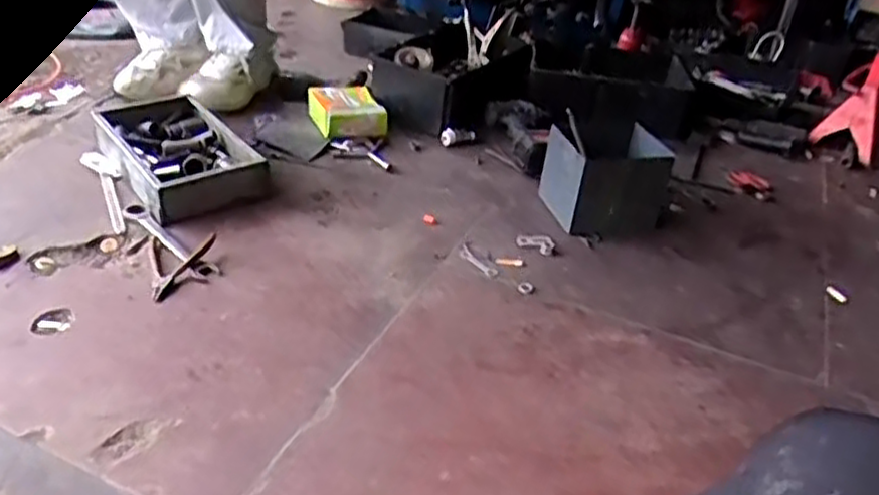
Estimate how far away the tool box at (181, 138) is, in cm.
136.5
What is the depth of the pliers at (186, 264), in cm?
112.4
